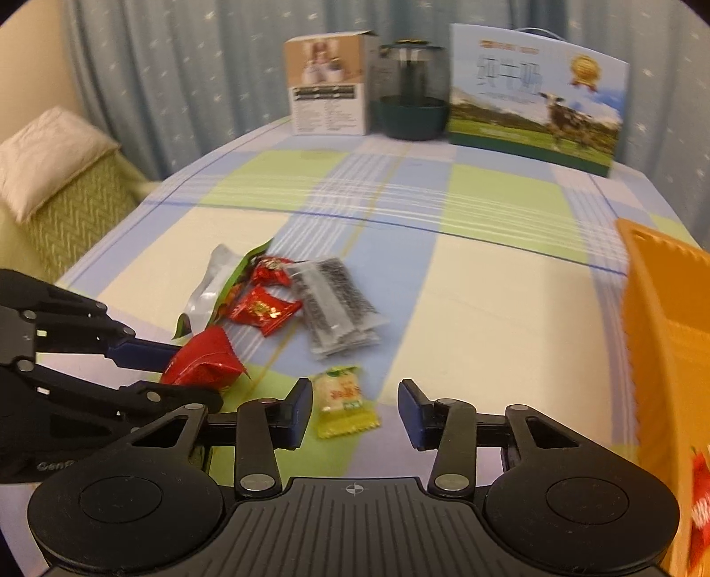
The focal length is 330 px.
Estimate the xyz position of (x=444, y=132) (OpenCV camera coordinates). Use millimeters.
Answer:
(152, -295, 491)

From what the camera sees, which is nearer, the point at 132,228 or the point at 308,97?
the point at 132,228

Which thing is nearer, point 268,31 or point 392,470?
point 392,470

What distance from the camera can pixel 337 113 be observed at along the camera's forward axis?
1.619 ft

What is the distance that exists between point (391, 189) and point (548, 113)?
0.959 feet

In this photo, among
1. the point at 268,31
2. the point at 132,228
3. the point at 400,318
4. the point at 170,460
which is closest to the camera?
the point at 170,460

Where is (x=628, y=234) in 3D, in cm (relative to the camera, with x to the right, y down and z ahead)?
(19.5, -5.2, 17.3)

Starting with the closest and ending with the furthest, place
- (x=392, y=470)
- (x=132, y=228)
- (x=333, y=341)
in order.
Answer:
(x=392, y=470), (x=333, y=341), (x=132, y=228)

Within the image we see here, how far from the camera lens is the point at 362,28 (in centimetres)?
53.0

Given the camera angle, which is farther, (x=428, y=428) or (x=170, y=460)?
(x=428, y=428)

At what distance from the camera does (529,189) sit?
350 millimetres

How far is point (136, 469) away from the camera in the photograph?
5.2 cm

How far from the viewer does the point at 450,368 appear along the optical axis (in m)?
0.193

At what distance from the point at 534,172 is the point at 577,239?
0.164m

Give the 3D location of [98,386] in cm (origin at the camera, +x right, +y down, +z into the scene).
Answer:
(-10.5, 3.3, 10.4)

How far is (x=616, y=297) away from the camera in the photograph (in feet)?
0.716

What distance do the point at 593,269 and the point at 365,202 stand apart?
0.237m

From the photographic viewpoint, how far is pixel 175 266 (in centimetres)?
28.7

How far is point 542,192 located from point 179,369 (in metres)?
0.414

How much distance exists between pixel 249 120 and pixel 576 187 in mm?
837

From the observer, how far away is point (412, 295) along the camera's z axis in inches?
9.38

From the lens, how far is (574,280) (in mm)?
236

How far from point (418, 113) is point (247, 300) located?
40.6 cm
